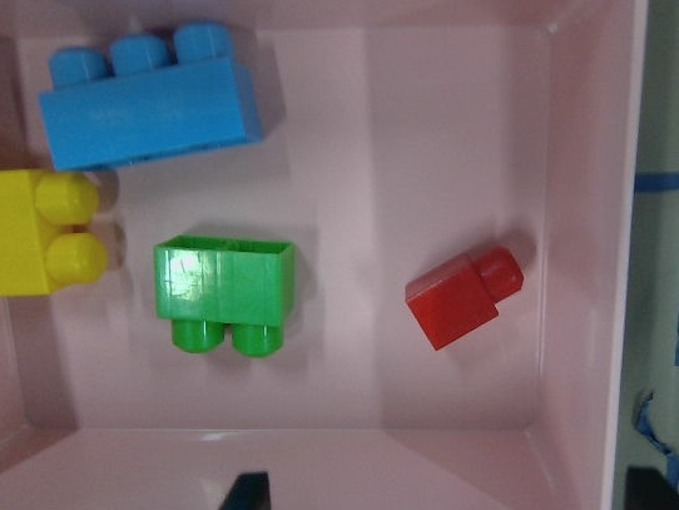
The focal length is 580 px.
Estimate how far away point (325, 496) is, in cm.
28.0
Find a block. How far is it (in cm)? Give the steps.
Position in the image: (143, 108)
Edge pixels: (43, 116), (250, 78)
Size in the image = √((250 - 43)² + (116 - 78)²) = 210 px
True size ≈ 10.0 cm
Depth = focal length · true size / size in the image = 580 · 10.0 / 210 = 27.6 cm
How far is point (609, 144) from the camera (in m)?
0.220
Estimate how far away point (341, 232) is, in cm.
31.5
